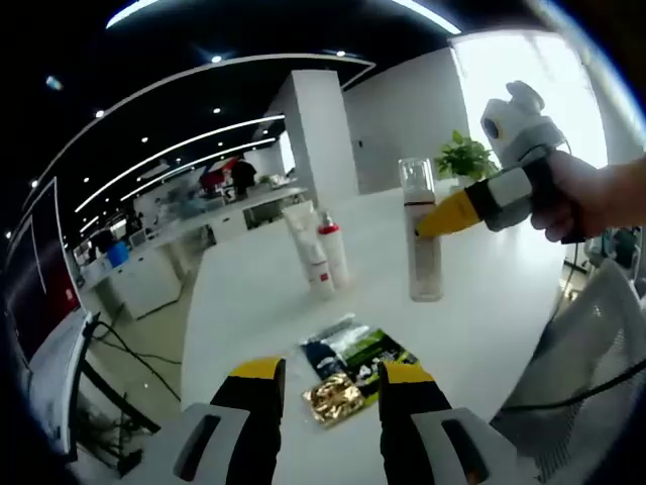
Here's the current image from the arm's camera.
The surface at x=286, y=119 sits 255 cm from the camera.
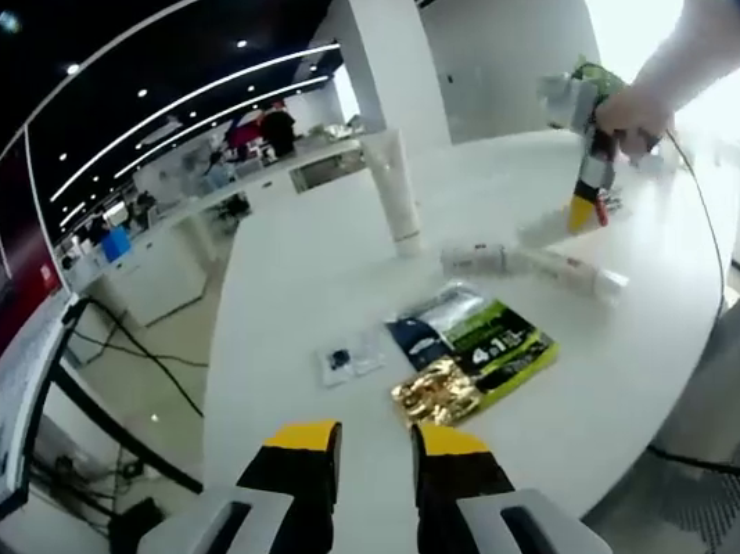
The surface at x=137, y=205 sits 370 cm from the camera.
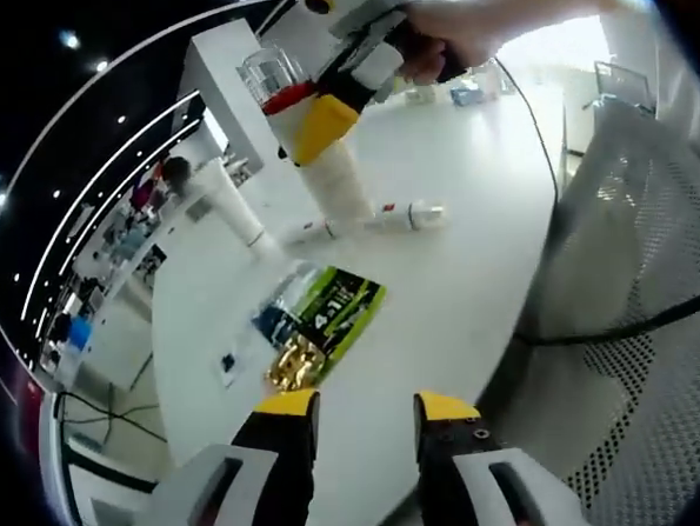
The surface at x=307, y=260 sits 34 cm from the camera.
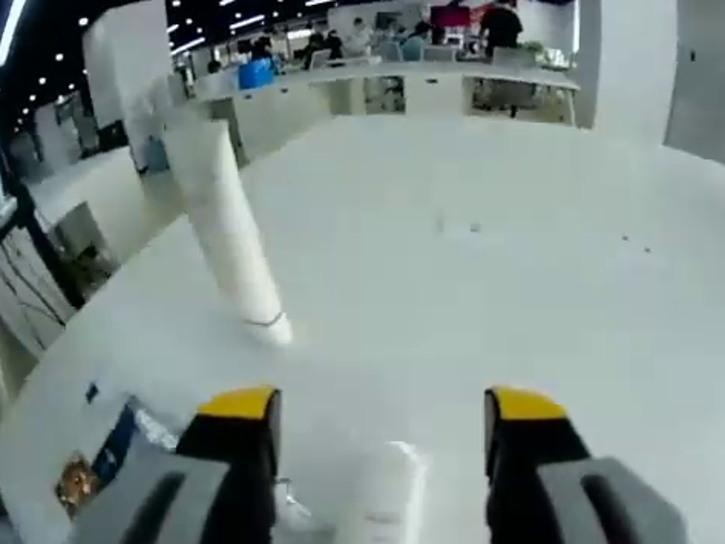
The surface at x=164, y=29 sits 282 cm from the camera.
